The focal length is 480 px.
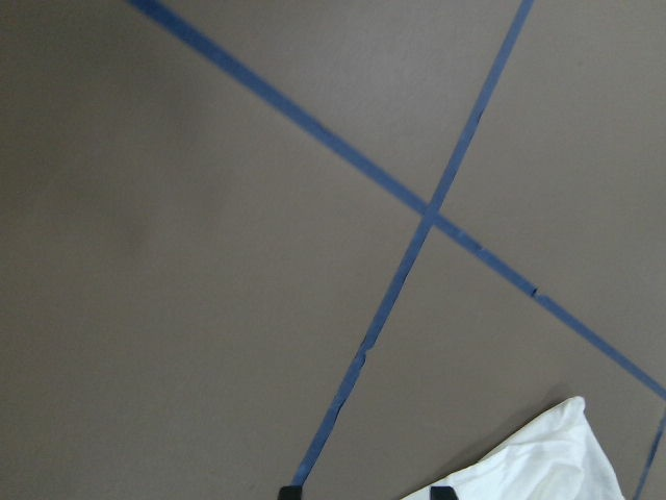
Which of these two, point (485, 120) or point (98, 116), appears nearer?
point (98, 116)

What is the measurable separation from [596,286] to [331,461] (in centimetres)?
28.0

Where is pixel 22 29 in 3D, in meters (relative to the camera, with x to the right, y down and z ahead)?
(-0.135, -0.097, 0.208)

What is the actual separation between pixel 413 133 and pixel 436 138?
0.019 metres

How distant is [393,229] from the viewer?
310 mm

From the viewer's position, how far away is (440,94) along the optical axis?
321mm

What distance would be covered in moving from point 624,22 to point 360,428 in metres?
0.406

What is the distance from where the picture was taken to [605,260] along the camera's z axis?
42.7cm

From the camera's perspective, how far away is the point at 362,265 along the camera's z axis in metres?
0.301

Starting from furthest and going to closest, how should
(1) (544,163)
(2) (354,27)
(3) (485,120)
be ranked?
1. (1) (544,163)
2. (3) (485,120)
3. (2) (354,27)

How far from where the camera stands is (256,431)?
280mm

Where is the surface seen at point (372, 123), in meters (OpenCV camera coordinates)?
(0.024, -0.079, 0.297)

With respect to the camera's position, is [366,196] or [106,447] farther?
[366,196]

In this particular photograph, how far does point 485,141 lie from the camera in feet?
1.130

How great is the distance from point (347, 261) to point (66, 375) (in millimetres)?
159

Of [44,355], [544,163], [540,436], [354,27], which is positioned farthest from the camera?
[540,436]

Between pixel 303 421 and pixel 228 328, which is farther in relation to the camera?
pixel 303 421

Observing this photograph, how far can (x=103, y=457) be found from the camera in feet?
0.788

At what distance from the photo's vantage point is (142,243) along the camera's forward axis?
24.0 cm

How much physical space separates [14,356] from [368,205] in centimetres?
20.0

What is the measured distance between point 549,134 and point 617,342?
0.212 m

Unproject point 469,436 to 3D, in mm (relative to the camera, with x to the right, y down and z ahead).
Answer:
(103, 139, 365)

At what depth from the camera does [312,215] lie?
282 millimetres
